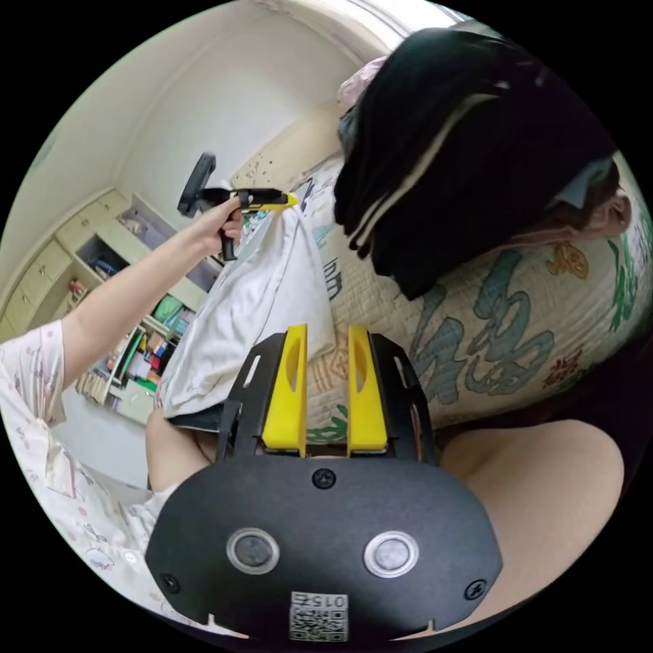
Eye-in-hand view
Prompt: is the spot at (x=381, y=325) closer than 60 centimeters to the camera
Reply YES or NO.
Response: YES.

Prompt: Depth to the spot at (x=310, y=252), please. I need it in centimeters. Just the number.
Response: 54.3

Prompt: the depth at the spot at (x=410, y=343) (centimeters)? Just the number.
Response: 24.8

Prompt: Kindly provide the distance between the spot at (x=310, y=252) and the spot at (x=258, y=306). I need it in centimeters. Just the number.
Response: 22.1

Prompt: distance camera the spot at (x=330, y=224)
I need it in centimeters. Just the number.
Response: 60.2

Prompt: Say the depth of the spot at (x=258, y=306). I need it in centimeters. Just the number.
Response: 53.0

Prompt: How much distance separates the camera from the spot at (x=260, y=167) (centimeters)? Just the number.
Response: 304.1

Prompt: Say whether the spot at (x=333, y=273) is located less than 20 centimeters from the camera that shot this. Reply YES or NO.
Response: NO.

